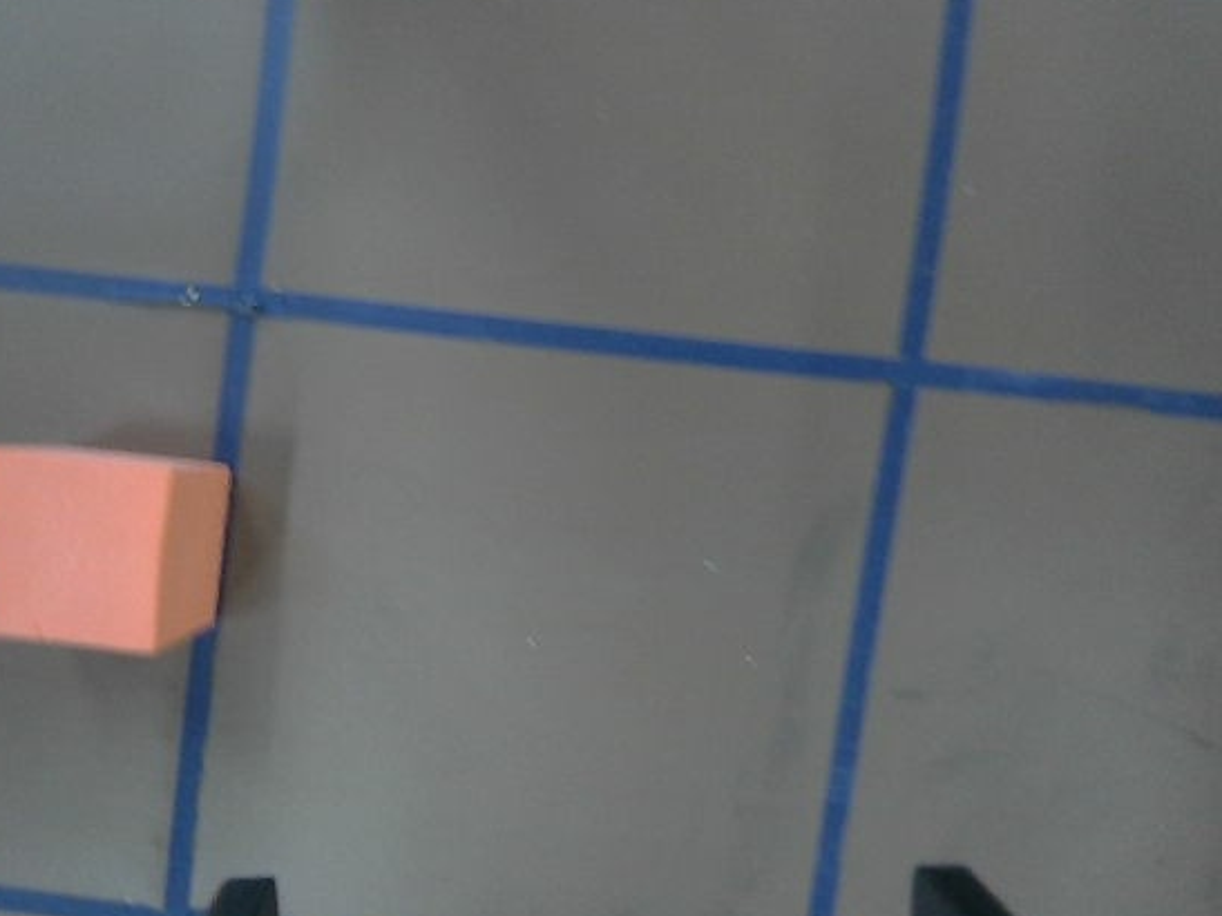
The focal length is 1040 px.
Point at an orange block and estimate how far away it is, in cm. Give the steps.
Location: (101, 541)
Opposite edges: (87, 645), (109, 452)
Apparent span = sqrt((109 - 87)**2 + (645 - 452)**2) = 194 px
Real span ~ 6.2 cm
Distance = focal length * real span / apparent span = 1040 * 6.2 / 194 = 33.2 cm
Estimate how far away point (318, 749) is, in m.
0.40
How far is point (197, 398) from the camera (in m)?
0.39
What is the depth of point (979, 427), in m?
0.38
